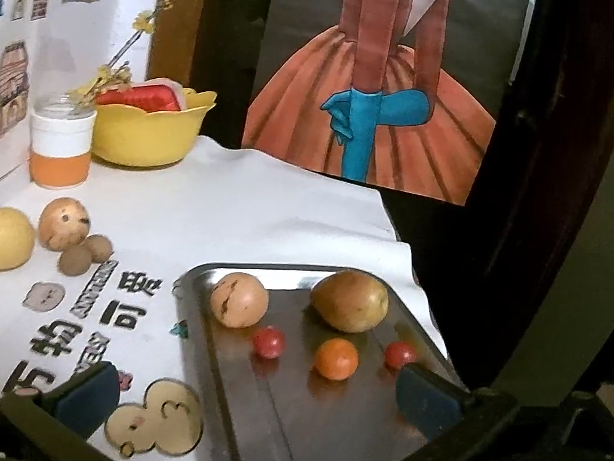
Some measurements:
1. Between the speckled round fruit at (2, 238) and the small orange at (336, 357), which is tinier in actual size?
small orange
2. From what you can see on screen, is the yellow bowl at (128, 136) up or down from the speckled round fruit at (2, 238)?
up
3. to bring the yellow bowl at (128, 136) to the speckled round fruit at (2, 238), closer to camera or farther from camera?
closer
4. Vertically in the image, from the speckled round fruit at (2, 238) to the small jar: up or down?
up
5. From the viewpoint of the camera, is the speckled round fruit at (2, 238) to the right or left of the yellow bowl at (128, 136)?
left
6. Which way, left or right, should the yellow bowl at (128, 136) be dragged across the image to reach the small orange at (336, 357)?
right
